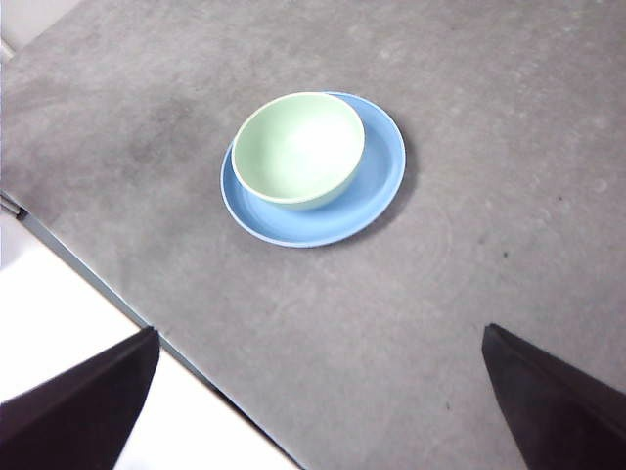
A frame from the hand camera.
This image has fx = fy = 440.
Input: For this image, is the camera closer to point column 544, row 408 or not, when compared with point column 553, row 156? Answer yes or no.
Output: yes
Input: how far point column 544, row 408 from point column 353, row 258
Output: ~13 inches
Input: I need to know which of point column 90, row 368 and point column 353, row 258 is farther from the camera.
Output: point column 353, row 258
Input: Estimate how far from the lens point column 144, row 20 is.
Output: ~27 inches
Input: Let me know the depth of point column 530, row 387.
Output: ~4 inches
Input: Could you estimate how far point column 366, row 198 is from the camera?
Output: ~18 inches
